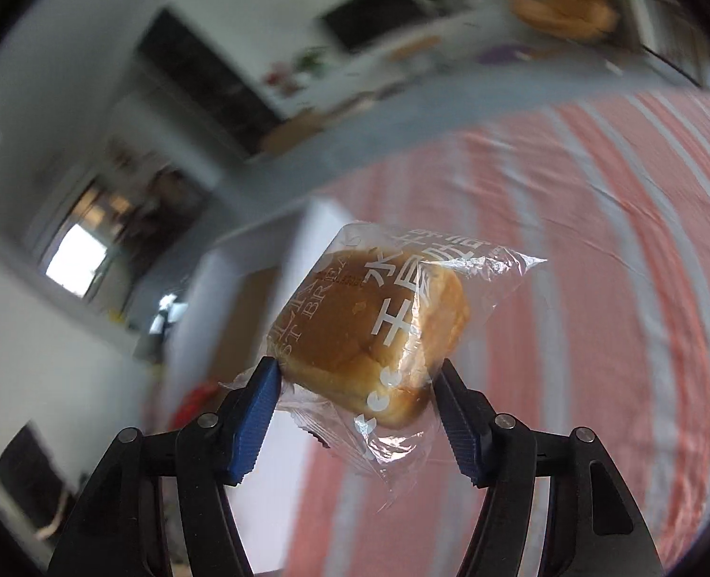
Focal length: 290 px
measured depth of pixel (113, 338) = 2373mm
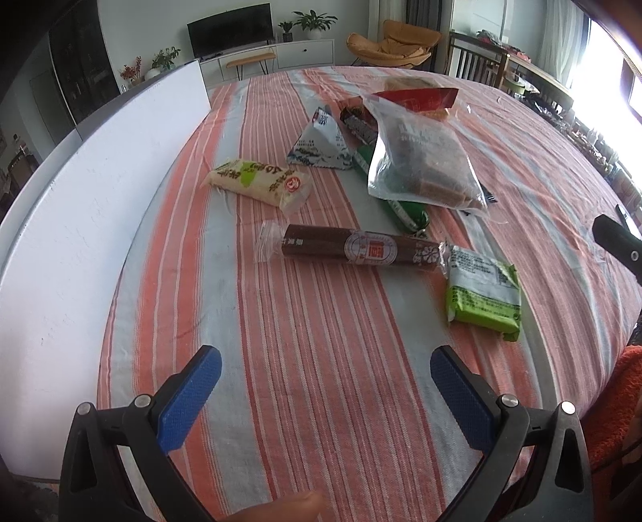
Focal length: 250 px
measured depth of pixel (206, 178) = 189mm
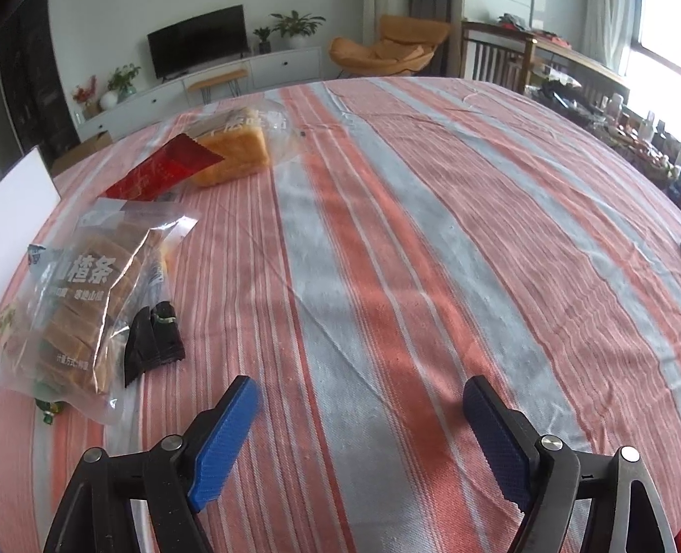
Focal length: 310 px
measured depth of pixel (476, 181) = 222mm
